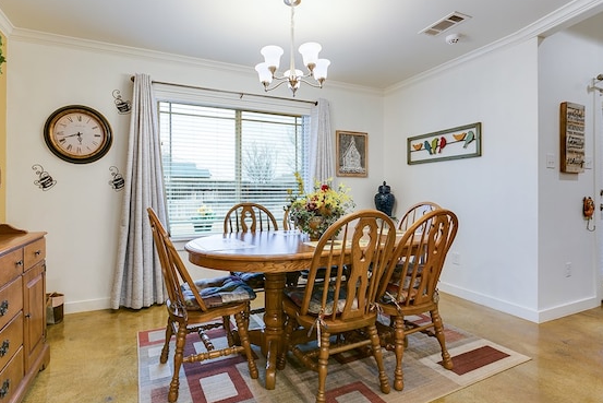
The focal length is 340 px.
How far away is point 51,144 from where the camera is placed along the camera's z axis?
9.32 feet

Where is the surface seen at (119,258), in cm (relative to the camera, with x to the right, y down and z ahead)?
(-168, 52, 301)

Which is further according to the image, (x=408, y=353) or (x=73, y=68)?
(x=73, y=68)

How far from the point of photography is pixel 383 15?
265cm

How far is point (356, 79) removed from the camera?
4.15 meters

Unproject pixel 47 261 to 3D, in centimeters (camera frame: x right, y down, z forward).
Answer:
(-228, 54, 291)

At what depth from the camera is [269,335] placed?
2.00 metres

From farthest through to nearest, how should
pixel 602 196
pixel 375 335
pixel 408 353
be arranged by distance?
1. pixel 602 196
2. pixel 408 353
3. pixel 375 335

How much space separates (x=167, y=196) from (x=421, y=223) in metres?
2.61

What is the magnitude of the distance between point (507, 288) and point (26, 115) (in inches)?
180

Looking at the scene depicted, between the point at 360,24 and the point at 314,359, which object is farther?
the point at 360,24

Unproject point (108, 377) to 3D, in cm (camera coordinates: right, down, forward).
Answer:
(-115, 105, 198)

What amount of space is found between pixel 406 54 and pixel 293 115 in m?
1.40

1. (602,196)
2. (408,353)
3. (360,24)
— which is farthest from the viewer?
(602,196)

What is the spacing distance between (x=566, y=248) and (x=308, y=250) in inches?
103

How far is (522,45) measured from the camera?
9.88ft

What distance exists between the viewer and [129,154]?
119 inches

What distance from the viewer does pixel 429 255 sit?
198 centimetres

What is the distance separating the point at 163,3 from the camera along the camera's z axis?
7.79 ft

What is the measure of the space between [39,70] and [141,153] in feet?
3.61

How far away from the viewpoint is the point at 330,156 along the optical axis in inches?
162

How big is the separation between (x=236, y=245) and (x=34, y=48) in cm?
259

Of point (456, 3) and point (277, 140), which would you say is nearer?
point (456, 3)
